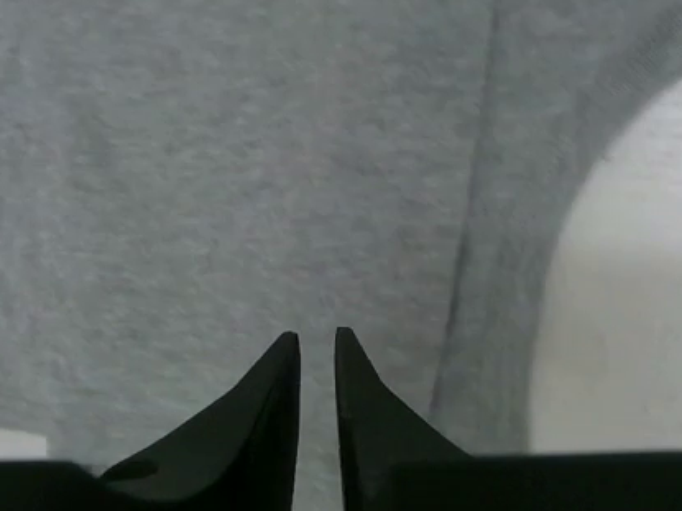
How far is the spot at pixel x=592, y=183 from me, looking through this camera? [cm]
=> 18.5
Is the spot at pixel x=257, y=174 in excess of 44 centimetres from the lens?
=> no
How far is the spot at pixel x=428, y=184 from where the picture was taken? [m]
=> 0.207
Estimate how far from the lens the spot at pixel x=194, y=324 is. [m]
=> 0.254
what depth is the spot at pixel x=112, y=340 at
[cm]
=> 27.5
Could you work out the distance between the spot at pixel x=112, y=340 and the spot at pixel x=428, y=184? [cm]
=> 15.4
